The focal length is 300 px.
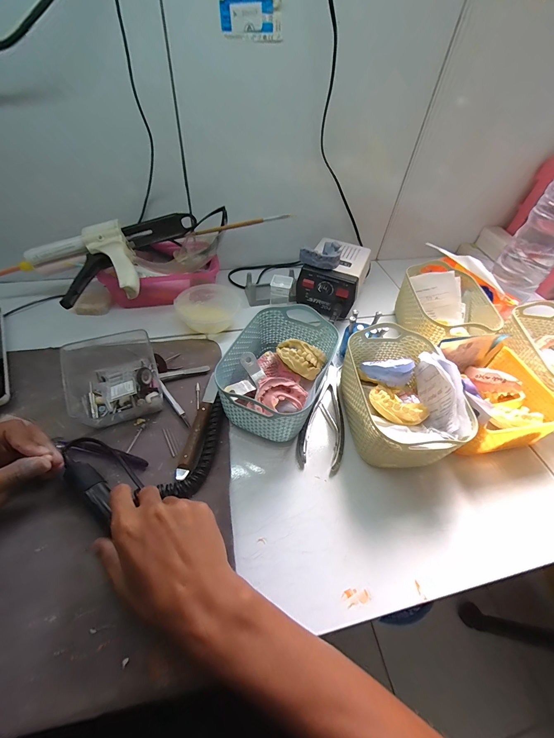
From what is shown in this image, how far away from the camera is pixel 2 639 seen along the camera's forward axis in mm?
239

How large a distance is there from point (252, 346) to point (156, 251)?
0.872 feet

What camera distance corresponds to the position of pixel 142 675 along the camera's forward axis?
23.5cm

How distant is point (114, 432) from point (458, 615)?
1113 millimetres

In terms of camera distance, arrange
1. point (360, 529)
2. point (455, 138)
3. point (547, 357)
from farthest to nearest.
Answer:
1. point (455, 138)
2. point (547, 357)
3. point (360, 529)

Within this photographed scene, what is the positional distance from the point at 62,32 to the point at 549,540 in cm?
77.9

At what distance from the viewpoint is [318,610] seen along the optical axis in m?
0.274

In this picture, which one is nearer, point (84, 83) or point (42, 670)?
point (42, 670)

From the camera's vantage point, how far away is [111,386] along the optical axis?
1.218 ft

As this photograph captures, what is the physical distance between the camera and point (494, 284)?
1.694 ft

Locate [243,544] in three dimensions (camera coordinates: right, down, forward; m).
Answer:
(-0.033, 0.176, 0.301)

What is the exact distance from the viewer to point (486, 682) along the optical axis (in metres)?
0.805

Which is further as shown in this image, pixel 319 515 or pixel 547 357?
pixel 547 357

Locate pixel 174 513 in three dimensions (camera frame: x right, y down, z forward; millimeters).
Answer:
(-85, 119, 247)

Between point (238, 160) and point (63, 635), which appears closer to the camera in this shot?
point (63, 635)

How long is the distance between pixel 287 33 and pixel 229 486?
57.0 centimetres

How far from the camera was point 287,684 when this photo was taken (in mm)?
203

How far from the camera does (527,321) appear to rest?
19.17 inches

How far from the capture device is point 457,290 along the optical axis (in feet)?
1.545

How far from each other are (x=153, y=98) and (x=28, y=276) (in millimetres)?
368

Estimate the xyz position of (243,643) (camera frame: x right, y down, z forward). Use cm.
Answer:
(-2.3, 19.3, 21.0)

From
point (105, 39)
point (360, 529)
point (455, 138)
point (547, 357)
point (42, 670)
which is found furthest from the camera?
point (455, 138)

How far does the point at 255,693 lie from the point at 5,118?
2.190 feet
